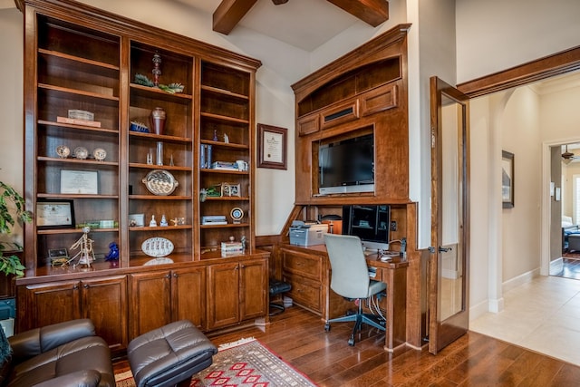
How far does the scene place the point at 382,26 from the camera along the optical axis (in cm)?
323

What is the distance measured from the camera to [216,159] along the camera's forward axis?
355 centimetres

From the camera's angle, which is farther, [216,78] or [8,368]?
[216,78]

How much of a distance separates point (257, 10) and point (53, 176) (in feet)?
8.96

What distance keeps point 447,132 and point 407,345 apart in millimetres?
2073

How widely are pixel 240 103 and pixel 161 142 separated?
1.08 metres

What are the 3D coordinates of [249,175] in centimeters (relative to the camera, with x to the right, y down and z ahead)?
(-46, -21, 340)

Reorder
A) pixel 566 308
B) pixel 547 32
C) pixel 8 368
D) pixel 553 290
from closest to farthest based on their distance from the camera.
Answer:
pixel 8 368
pixel 547 32
pixel 566 308
pixel 553 290

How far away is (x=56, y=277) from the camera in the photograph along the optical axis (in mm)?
2232

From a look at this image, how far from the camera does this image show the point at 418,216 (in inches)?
108

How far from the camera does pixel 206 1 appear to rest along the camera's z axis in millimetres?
3223

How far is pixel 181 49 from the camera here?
297 centimetres

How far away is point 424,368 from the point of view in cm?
239

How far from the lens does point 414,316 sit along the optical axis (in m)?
2.73

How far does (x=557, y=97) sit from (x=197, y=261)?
6224 millimetres

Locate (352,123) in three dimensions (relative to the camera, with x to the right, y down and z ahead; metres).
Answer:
(0.72, -0.80, 3.41)

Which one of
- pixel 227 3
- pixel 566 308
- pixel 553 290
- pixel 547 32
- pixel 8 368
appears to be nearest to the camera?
pixel 8 368

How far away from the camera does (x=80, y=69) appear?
278cm

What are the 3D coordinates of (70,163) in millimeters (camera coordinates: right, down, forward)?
(-2008, -273, 2719)

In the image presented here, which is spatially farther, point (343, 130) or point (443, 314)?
point (343, 130)

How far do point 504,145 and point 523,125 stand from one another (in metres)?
0.83

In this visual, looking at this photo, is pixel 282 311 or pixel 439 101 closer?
pixel 439 101

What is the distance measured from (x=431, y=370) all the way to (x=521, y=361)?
81 centimetres
